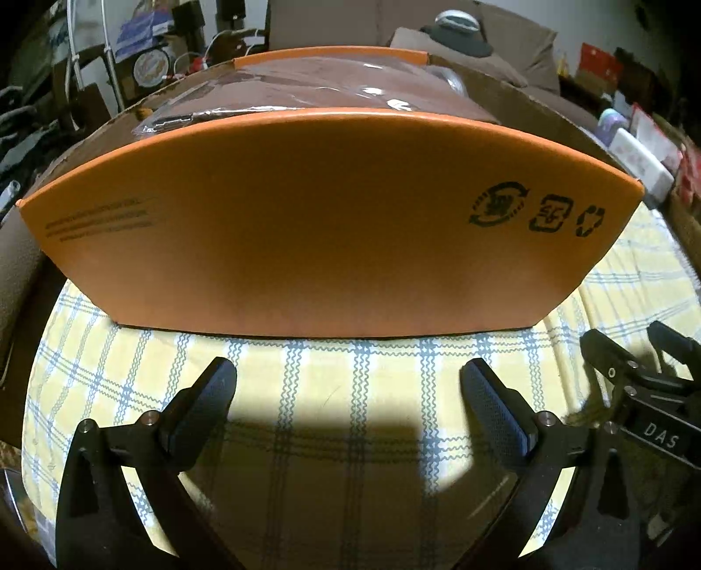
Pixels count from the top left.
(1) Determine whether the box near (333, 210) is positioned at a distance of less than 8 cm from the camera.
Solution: yep
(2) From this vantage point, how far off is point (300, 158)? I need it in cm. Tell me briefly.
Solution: Around 4.8 cm.
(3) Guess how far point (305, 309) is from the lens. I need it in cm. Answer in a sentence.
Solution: That's 9.4 cm.
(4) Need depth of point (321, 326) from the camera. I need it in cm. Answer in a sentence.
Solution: I'd say 10.4 cm.
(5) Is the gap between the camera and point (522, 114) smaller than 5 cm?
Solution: nope
